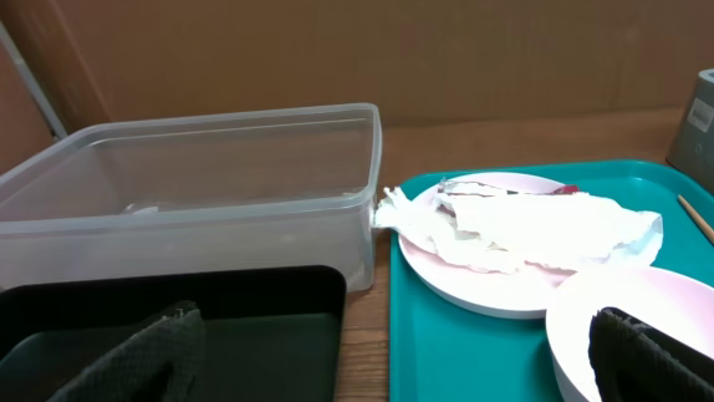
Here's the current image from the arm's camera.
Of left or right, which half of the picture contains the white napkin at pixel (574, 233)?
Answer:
right
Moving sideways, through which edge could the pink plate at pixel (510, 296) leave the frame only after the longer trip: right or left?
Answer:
left
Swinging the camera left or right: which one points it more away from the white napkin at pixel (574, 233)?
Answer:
left
